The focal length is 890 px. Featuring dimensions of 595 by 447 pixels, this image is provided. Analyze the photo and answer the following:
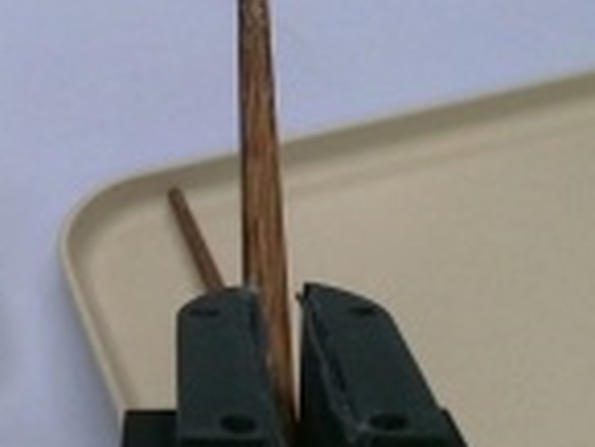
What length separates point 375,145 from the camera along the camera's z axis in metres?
0.311

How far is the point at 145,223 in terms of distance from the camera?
0.904 ft

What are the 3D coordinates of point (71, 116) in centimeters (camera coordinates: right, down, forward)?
(-8.3, -3.9, 32.2)

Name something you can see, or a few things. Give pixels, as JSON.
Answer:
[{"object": "held chopstick", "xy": [256, 84]}]

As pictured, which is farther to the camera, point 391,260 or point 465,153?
point 465,153

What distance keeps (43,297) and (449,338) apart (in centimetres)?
11.6

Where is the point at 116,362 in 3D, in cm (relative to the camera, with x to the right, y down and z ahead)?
(-4.8, 3.7, 23.0)

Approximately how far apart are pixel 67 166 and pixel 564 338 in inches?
6.54

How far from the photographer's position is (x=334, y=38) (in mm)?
375

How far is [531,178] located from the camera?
309mm

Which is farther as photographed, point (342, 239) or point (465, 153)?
point (465, 153)

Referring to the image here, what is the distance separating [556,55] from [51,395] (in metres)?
0.249

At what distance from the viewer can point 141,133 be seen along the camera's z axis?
0.318m

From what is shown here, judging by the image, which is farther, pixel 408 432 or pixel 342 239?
pixel 342 239

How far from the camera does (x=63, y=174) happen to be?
0.974 feet

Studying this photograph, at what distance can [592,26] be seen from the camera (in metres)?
0.397

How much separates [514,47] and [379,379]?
0.316 meters

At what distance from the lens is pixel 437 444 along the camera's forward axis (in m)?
0.077
